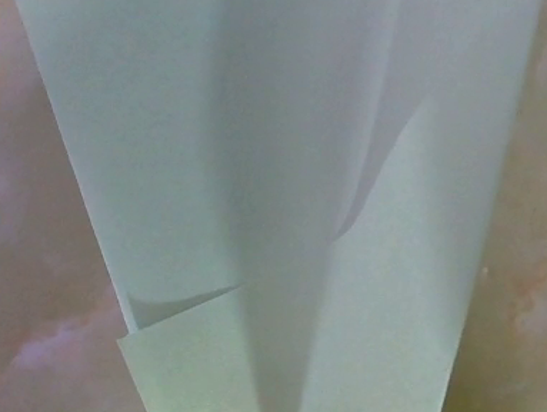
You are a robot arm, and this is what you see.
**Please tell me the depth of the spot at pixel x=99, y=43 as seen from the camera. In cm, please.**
About 11.4 cm from the camera.

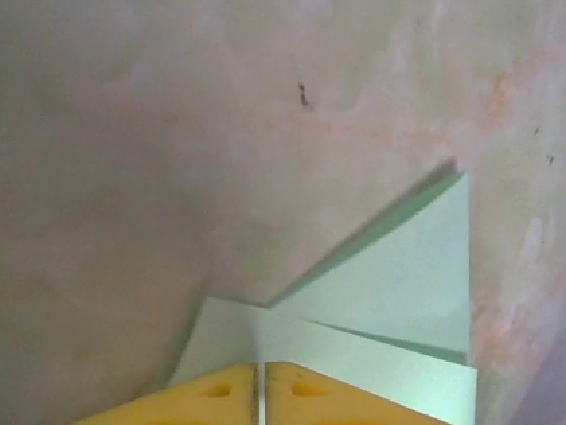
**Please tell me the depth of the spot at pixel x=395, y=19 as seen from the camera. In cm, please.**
About 9.6 cm from the camera.

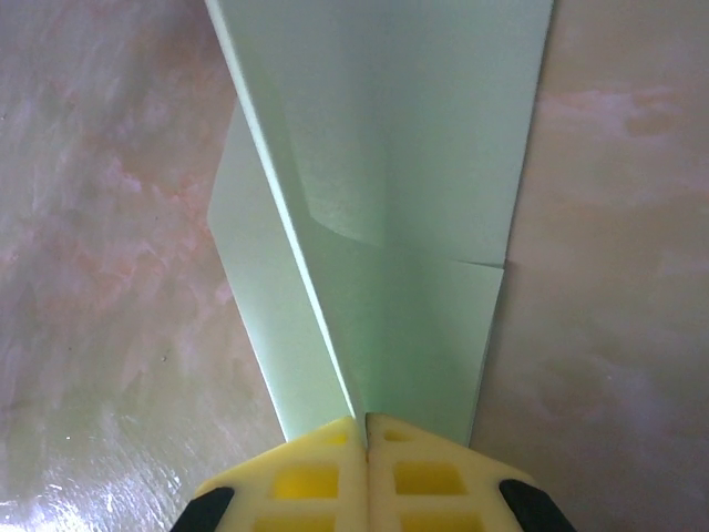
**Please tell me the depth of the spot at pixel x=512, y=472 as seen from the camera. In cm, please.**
About 6.6 cm from the camera.

